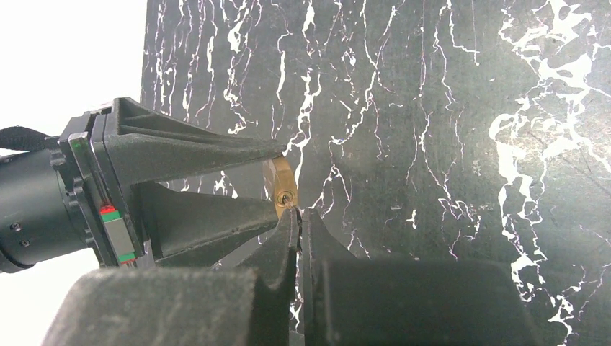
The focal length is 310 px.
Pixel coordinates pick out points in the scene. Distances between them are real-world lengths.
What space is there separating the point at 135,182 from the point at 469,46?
0.842ft

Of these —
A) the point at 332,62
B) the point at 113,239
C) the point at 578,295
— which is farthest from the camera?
the point at 332,62

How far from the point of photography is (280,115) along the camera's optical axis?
1.188 ft

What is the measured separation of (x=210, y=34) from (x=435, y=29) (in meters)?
0.33

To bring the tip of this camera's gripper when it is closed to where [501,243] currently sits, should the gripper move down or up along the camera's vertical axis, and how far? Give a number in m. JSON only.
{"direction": "down", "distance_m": 0.031}

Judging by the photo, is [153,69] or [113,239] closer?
[113,239]

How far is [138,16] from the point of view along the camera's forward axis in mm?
596

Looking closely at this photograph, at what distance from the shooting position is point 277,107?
1.200 feet

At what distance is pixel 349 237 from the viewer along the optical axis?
30.0 centimetres

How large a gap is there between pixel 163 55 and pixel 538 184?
55.7 cm

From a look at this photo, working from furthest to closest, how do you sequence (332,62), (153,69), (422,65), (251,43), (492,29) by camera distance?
(153,69) > (251,43) > (332,62) > (422,65) > (492,29)

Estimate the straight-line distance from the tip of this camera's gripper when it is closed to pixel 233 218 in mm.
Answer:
40

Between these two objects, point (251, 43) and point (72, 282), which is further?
point (72, 282)

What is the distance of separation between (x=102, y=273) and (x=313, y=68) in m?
0.33

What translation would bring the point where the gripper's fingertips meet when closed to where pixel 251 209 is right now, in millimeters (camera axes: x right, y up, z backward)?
(-23, -1, -27)

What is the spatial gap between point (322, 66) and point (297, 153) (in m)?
0.10

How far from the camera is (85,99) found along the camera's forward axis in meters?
0.56

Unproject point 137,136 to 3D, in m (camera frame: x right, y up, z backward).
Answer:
(-0.070, 0.016, -0.129)

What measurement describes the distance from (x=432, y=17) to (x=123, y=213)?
27.6 cm

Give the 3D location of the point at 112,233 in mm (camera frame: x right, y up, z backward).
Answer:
(-86, -26, -137)

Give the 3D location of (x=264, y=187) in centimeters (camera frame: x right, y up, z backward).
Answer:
(-4.9, -1.4, -37.2)

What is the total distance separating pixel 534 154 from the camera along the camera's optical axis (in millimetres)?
218

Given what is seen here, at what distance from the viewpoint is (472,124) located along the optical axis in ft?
0.80

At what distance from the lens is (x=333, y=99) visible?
0.32 m

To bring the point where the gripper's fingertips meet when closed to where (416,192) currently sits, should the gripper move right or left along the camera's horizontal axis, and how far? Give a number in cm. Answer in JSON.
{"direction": "right", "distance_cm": 10.2}

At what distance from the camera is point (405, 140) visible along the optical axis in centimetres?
27.4

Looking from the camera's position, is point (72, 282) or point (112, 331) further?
point (72, 282)
